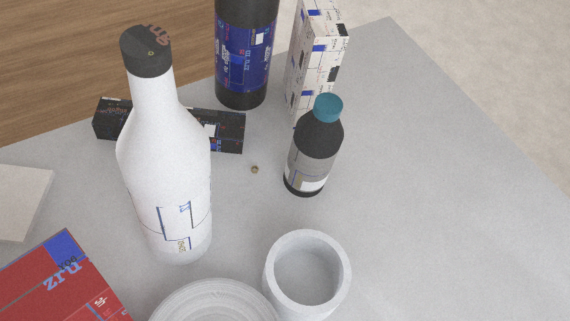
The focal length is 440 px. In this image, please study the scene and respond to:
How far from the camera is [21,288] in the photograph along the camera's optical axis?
12.11 inches

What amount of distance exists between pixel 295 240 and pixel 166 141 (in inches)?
8.73

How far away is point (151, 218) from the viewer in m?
0.397

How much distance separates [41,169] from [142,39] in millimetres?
346

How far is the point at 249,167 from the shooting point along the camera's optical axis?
1.906 ft

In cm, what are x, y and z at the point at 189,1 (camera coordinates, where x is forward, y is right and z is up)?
(97.4, -21.3, 35.3)

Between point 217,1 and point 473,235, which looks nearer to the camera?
point 217,1

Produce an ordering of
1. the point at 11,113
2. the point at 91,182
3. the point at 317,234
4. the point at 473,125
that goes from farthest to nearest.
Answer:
the point at 11,113 → the point at 473,125 → the point at 91,182 → the point at 317,234

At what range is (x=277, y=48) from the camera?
1.579 metres

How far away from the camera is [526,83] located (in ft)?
5.427

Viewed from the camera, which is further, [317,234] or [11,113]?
[11,113]

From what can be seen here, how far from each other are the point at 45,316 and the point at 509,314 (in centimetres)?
48.9

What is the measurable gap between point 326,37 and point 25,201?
1.285ft

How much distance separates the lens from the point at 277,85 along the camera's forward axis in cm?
66.5

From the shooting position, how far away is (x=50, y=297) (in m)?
0.307

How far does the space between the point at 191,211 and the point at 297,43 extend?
0.890 ft

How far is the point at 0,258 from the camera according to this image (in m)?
0.477

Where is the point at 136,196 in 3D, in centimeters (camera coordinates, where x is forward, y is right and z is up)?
(37.1, -12.6, -3.0)

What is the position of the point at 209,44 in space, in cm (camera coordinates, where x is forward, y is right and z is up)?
(111.3, -19.2, 29.4)

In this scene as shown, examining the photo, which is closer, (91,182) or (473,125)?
(91,182)

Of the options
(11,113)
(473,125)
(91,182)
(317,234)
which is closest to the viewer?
(317,234)

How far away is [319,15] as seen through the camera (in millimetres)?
502

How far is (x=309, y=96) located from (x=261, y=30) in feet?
0.350
